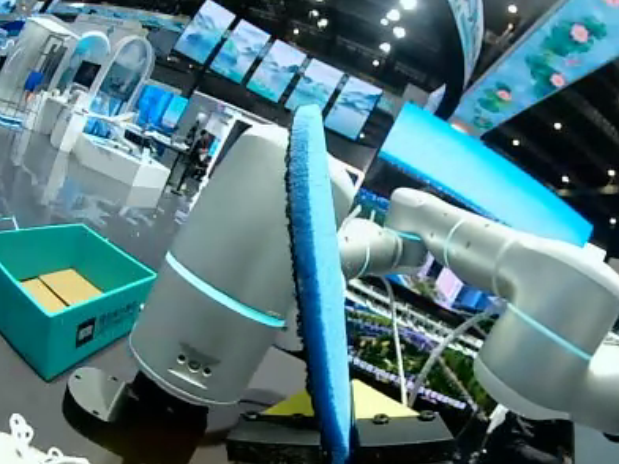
Question: For the log: distance between the spot at pixel (237, 29) and the spot at pixel (136, 288)?
(A) 23.5 ft
(B) 50.7 ft
(C) 10.9 ft
(D) 109.3 ft
Answer: A

Question: Give me the range from the camera to the spot at pixel (457, 74).
(A) 16.1 ft
(B) 9.1 ft
Answer: A

Question: Depth of the spot at pixel (392, 22) from the viewer?
(A) 15.4 ft
(B) 9.9 ft
Answer: A

Question: For this image, determine the depth of the spot at pixel (160, 426).
(A) 0.6 ft
(B) 0.3 ft
(C) 1.3 ft
Answer: A

Question: If you measured from the camera, would the spot at pixel (588, 357) or the spot at pixel (136, 288) be closer?
(A) the spot at pixel (588, 357)
(B) the spot at pixel (136, 288)
Answer: A

Question: Find which of the spot at pixel (237, 29) and the spot at pixel (537, 218) lies farther from the camera.
(A) the spot at pixel (537, 218)
(B) the spot at pixel (237, 29)
Answer: B

Question: Give the 3D distance separating the spot at pixel (392, 22) and the spot at pixel (588, 357).
(A) 38.4 ft
(B) 76.9 ft
(C) 19.2 ft
(D) 154.1 ft
Answer: C

